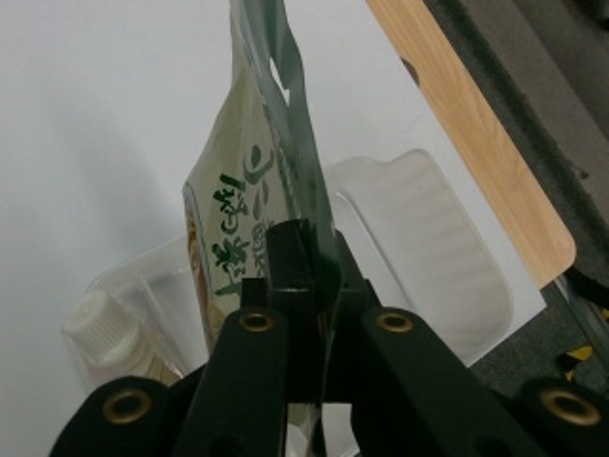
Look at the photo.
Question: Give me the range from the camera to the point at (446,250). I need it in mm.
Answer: Roughly 295 mm

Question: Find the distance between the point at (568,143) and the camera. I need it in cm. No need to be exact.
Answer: Roughly 135 cm

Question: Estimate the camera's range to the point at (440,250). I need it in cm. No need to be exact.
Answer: Roughly 30 cm

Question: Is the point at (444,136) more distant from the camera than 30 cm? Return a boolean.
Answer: True

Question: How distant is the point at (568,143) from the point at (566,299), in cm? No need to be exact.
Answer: Roughly 48 cm

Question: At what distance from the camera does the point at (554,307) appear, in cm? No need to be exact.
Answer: Roughly 122 cm

